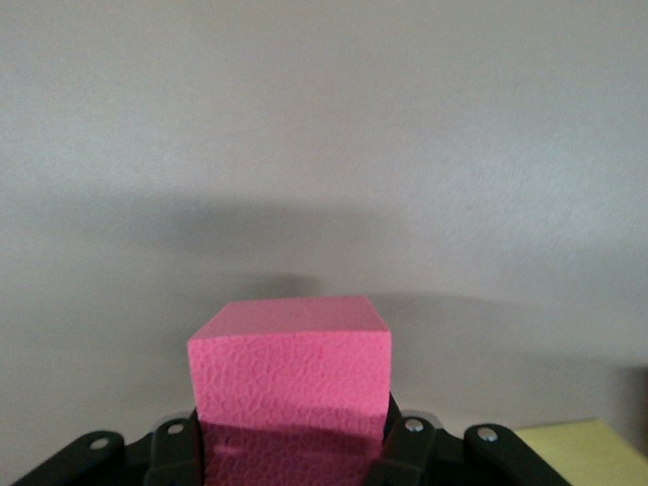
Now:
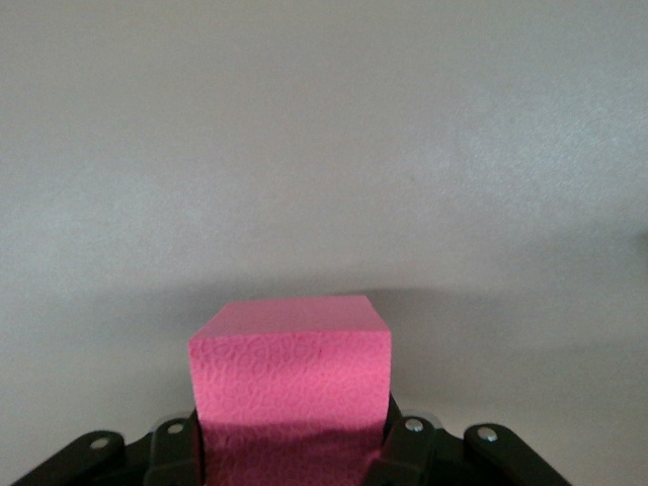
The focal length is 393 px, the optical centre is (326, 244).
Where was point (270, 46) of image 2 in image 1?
[186, 188]
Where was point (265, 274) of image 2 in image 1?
[141, 383]
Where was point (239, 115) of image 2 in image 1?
[146, 242]
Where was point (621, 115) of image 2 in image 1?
[455, 341]
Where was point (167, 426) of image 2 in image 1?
on the gripper
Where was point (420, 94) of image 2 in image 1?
[303, 274]
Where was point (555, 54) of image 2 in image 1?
[419, 275]
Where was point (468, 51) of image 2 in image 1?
[351, 250]
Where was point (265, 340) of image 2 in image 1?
moved
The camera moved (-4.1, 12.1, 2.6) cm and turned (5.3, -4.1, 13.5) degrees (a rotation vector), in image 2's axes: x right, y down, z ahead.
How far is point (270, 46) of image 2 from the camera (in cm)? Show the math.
Same point in image 1: (186, 188)
Lens distortion: small
Corrected for the turn = (186, 188) rotated by (-5.3, 4.1, -13.5) degrees = (213, 255)
Shift in y = 255 - 46 = 209 px
Pixels from centre = 255 - 244 = 11 px
Depth = (focal length × move down - pixels from centre × move ahead) / shift = (393 × 12.1 - 11 × 2.6) / 209 = (4755.3 - 28.6) / 209 = 4726.7 / 209 = 22.6 cm
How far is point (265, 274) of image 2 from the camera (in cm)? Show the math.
Same point in image 1: (141, 383)
Lens distortion: small
Corrected for the turn = (141, 383) rotated by (-5.3, 4.1, -13.5) degrees = (209, 458)
Shift in y = 458 - 274 = 184 px
Pixels from centre = 458 - 244 = 214 px
Depth = (focal length × move down - pixels from centre × move ahead) / shift = (393 × 12.1 - 214 × 2.6) / 184 = (4755.3 - 556.4) / 184 = 4198.9 / 184 = 22.8 cm
